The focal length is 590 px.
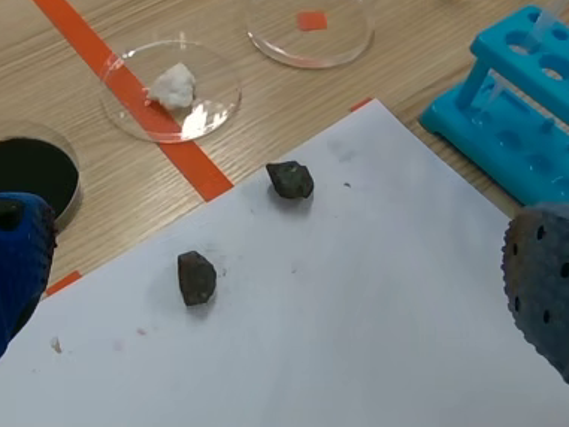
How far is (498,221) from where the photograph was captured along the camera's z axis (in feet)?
1.16

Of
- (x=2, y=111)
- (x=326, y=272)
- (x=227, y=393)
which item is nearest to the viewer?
(x=227, y=393)

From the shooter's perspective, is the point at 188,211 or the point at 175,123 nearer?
the point at 188,211

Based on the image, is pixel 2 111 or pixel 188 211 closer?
pixel 188 211

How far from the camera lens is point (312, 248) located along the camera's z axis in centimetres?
32.9

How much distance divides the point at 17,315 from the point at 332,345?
0.22 m

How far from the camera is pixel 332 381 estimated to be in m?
0.29

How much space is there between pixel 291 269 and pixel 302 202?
4.5 cm

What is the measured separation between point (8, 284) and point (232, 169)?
0.26 metres

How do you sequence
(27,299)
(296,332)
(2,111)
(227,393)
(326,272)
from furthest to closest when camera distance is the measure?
1. (2,111)
2. (326,272)
3. (296,332)
4. (227,393)
5. (27,299)

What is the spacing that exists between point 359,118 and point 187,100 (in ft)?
0.36

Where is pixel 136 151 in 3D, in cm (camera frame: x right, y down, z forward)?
(-9.0, -3.8, 35.2)

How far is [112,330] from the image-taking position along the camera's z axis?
0.950ft

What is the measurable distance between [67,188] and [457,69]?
274 mm

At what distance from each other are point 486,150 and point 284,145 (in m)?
0.12

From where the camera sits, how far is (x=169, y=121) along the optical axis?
36.7cm

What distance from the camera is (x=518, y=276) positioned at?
0.361ft

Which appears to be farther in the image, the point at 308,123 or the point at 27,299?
the point at 308,123

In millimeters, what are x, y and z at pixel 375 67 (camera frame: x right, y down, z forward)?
(61, -100, 412)

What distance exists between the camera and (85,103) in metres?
0.37

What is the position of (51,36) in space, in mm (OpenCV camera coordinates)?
(-163, -125, 397)

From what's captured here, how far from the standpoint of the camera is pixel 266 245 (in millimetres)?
327

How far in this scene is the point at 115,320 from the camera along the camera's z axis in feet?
0.96
